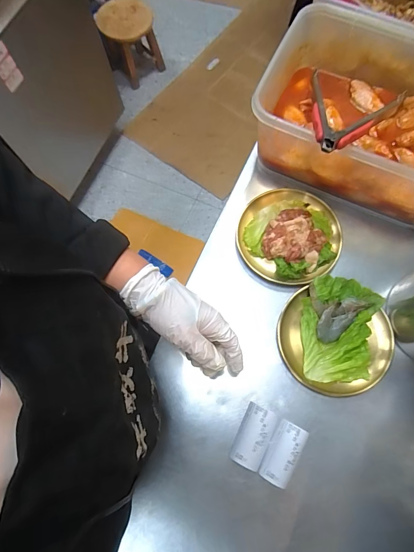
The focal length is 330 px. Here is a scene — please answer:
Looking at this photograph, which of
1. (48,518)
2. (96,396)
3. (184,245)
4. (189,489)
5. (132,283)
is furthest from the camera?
(184,245)

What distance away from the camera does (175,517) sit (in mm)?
404

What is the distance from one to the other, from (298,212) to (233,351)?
0.26 m

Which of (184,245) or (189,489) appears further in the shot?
(184,245)

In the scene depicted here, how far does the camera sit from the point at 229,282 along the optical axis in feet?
3.46

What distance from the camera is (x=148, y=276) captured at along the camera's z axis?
337 mm

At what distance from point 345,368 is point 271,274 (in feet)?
0.58

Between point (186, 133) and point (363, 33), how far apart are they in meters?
1.14

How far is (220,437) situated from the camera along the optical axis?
438mm

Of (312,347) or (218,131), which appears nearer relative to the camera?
(312,347)

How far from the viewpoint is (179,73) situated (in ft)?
5.57

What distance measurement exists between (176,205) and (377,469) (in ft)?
4.15

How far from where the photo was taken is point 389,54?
54.3 centimetres

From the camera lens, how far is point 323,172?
0.51 metres

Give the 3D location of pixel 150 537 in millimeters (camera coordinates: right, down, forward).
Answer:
(-72, 335, 398)

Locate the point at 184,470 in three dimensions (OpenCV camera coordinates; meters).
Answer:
(-0.029, 0.264, 0.424)

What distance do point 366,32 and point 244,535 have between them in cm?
74.8

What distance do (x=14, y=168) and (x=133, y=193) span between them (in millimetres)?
1235

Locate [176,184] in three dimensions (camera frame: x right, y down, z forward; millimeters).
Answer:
(-131, -402, 1510)

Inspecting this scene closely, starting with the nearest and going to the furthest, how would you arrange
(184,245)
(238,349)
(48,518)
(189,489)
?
(48,518)
(238,349)
(189,489)
(184,245)

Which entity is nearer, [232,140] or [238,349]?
[238,349]

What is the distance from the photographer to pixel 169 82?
1.69m

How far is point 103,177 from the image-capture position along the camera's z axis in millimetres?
1550
